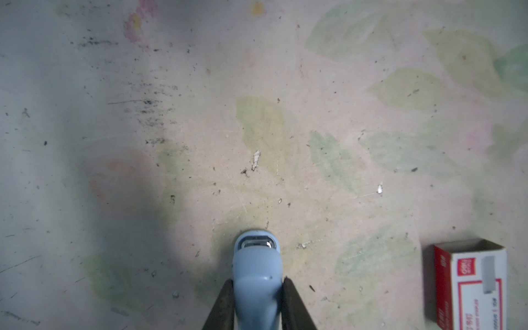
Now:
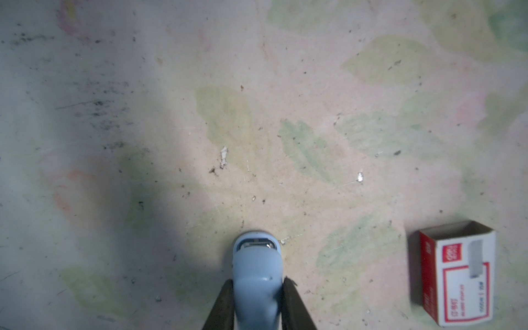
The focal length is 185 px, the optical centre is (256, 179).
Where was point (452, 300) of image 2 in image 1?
[467, 315]
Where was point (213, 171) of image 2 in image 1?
[244, 172]
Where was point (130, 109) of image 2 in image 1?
[176, 109]
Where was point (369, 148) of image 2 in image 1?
[389, 163]
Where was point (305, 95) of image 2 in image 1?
[334, 111]
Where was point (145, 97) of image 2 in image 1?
[191, 100]
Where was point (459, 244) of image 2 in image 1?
[473, 259]
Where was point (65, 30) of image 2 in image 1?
[129, 38]
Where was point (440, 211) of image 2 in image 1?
[453, 227]
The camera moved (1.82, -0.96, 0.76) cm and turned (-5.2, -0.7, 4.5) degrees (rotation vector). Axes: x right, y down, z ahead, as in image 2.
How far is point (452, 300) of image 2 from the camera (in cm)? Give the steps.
Match in image 1: (467, 315)
Lens distortion: small, but non-square pixels can throw off triangulation
Depth by eye ≈ 10.4 cm
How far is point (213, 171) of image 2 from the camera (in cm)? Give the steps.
Match in image 1: (244, 172)
Lens distortion: small
With the camera's turn undone = (244, 172) rotated by (5.2, 0.7, -4.5) degrees = (245, 156)
Disparity in x = 245 - 213 = 32 px
Pixels from centre = 245 - 256 = -11 px
Depth = (focal length × move right - pixels from centre × move ahead) / disparity = (185 × 1.82 - (-11) × 0.76) / 32 = (336.7 - (-8.36)) / 32 = 345.06 / 32 = 10.8 cm
